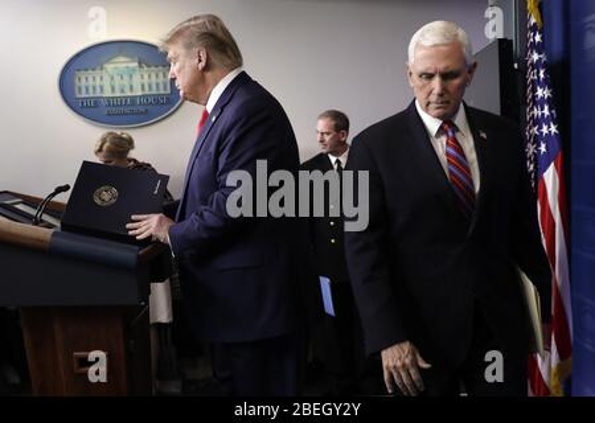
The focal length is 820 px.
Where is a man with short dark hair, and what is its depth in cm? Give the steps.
Location: (333, 269)
Opposite edges: (325, 113), (344, 393)
Apparent size = sqrt((344 - 325)^2 + (393 - 113)^2) = 281 px
True size ≈ 140.1 cm
Depth = focal length * true size / apparent size = 820 * 140.1 / 281 = 408.8 cm
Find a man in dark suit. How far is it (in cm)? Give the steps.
Location: (224, 242)
Opposite edges: (205, 15), (255, 393)
Apparent size = sqrt((255 - 205)^2 + (393 - 15)^2) = 381 px
True size ≈ 113.4 cm
Depth = focal length * true size / apparent size = 820 * 113.4 / 381 = 244.1 cm
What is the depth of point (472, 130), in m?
2.273
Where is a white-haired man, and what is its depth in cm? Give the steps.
Location: (446, 235)
Opposite edges: (435, 21), (454, 394)
Apparent size = sqrt((454 - 435)^2 + (394 - 21)^2) = 373 px
True size ≈ 100.2 cm
Depth = focal length * true size / apparent size = 820 * 100.2 / 373 = 220.3 cm
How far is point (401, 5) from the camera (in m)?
4.846
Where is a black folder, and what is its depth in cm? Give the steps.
Location: (111, 200)
Opposite edges: (62, 216), (167, 181)
Apparent size = sqrt((167 - 62)^2 + (216 - 181)^2) = 111 px
True size ≈ 31.5 cm
Depth = focal length * true size / apparent size = 820 * 31.5 / 111 = 232.7 cm
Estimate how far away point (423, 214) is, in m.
2.176
